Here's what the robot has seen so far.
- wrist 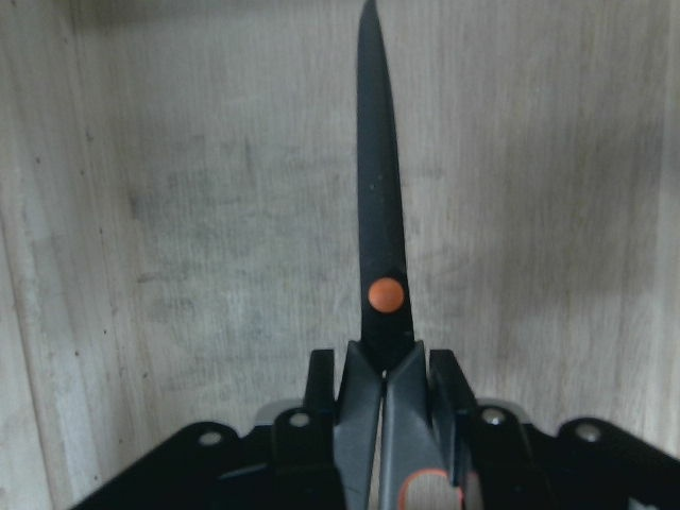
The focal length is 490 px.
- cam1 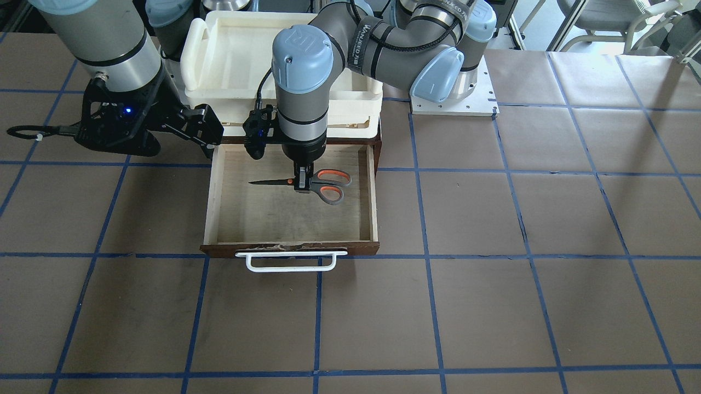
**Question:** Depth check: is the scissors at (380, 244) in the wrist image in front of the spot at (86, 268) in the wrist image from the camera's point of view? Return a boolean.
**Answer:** True

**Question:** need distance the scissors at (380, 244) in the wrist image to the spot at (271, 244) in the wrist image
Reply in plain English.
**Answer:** Measured point to point, the scissors at (380, 244) in the wrist image and the spot at (271, 244) in the wrist image are 6.5 cm apart.

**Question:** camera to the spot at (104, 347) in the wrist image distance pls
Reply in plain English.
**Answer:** Relative to the camera, the spot at (104, 347) in the wrist image sits at a depth of 19.7 cm.

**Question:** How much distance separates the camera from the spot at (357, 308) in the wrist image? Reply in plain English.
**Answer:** The spot at (357, 308) in the wrist image sits 19.3 cm from the camera.

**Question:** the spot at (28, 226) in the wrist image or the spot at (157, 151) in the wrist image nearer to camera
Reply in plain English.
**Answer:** Of the two, the spot at (28, 226) in the wrist image and the spot at (157, 151) in the wrist image, the one nearest the camera is the spot at (28, 226) in the wrist image.

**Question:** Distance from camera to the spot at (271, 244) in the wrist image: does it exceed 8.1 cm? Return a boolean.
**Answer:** True

